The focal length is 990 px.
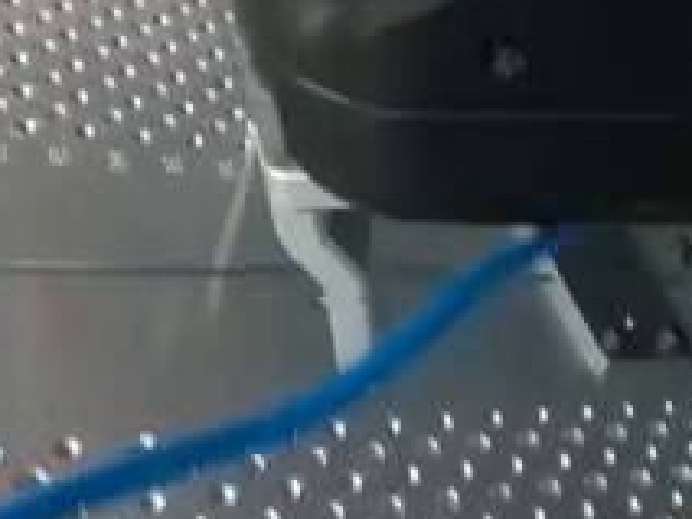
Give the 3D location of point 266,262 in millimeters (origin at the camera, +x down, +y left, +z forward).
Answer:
(1, 29, 368)

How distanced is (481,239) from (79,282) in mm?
164

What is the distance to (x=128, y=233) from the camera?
0.36m

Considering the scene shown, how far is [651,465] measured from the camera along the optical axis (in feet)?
1.15

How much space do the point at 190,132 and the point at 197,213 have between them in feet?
0.15

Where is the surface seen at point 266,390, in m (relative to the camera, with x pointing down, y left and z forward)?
(0.042, 0.026, 0.326)

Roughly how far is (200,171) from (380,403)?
12.1cm

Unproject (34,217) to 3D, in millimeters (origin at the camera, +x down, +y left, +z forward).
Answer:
(-14, 103, 351)

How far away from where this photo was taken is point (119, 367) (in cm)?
31.6

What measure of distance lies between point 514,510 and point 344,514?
0.193ft

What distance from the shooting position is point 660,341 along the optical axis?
39.4cm

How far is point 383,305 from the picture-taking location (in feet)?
1.21

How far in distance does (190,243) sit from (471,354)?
10.9 cm

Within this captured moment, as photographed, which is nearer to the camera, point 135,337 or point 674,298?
point 135,337

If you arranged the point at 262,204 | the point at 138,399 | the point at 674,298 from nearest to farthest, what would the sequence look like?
the point at 138,399 → the point at 262,204 → the point at 674,298

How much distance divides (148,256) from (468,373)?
0.12 meters

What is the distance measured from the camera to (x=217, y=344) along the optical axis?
33.3 cm

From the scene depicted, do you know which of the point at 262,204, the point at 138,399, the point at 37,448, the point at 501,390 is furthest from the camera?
the point at 262,204

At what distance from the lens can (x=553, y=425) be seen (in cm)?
35.2

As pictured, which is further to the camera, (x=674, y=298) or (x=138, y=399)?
(x=674, y=298)

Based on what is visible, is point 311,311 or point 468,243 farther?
point 468,243

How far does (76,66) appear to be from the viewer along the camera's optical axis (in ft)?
1.37

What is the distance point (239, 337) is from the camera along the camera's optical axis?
0.34 meters
